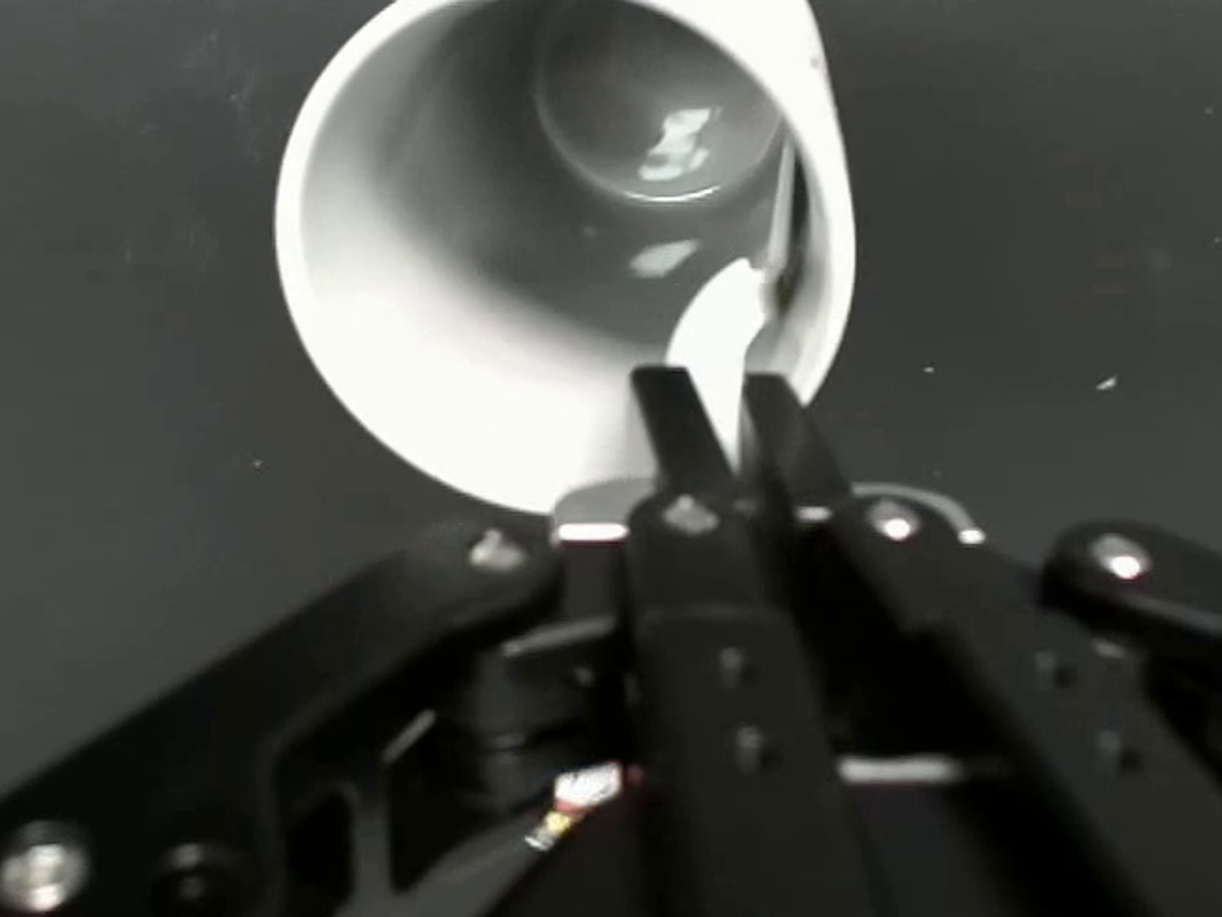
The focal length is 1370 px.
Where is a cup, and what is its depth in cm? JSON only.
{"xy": [561, 154], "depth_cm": 30.1}
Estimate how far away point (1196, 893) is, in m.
0.07
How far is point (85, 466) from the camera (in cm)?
40.6
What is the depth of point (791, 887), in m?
0.07
